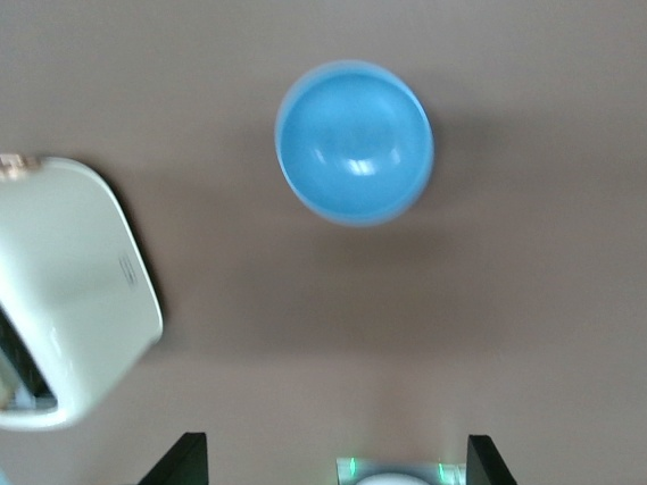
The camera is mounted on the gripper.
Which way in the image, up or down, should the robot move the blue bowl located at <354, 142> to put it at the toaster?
Down
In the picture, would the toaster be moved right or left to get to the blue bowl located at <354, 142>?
Right
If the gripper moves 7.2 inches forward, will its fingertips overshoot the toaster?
Nope
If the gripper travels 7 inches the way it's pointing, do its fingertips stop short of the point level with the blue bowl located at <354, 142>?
Yep
